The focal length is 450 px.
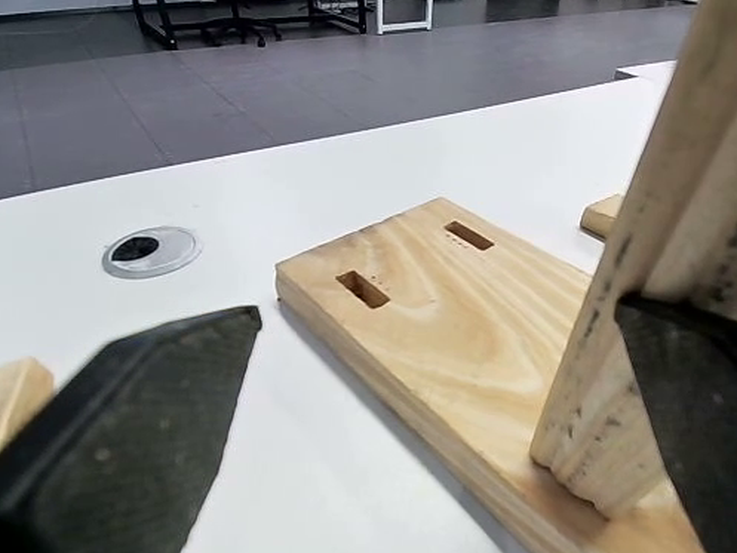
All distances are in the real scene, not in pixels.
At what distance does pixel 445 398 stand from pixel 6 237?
33.2cm

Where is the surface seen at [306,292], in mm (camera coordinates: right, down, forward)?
(-33, 9, 242)

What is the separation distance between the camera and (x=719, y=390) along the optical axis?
6.0cm

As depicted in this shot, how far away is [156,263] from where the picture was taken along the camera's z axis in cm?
31.8

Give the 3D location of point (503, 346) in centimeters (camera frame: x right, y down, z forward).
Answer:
(6.4, 3.3, 20.7)

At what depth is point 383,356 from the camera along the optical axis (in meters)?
0.20

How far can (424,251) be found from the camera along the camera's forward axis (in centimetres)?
27.0

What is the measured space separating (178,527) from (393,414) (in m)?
0.15

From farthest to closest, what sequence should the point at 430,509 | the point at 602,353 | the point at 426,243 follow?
the point at 426,243 > the point at 430,509 > the point at 602,353

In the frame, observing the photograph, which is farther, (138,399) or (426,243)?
(426,243)

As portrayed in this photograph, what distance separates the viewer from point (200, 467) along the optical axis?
7.5 centimetres

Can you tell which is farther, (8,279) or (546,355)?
(8,279)

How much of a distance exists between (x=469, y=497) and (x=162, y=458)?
0.489 ft

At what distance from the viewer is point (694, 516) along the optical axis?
0.07m

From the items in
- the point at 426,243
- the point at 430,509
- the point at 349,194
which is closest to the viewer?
the point at 430,509

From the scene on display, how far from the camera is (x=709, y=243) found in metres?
0.07

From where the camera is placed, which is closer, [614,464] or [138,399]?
[138,399]

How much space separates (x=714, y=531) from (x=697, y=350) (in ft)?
0.09

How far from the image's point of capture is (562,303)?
0.23 meters

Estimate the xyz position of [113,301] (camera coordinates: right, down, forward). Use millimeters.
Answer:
(-155, 16, 290)

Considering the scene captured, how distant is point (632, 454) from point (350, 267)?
6.73 inches

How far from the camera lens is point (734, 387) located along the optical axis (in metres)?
0.06

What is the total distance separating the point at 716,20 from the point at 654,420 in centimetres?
6.4
